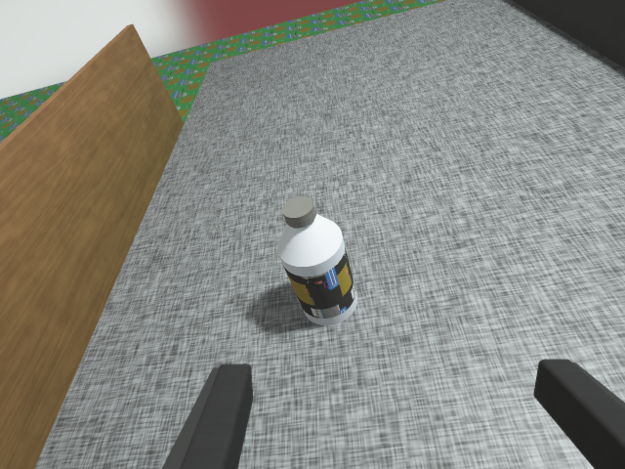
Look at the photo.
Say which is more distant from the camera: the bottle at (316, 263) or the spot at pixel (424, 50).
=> Probably the spot at pixel (424, 50).
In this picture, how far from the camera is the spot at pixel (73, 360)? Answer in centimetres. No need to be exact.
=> Depth: 69 centimetres.
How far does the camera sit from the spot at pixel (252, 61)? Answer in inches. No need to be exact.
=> 44 inches, roughly.
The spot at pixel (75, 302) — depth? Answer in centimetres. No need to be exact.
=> Roughly 72 centimetres from the viewpoint.
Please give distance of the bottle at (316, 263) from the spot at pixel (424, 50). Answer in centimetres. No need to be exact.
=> ~77 centimetres
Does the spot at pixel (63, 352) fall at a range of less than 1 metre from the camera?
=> yes
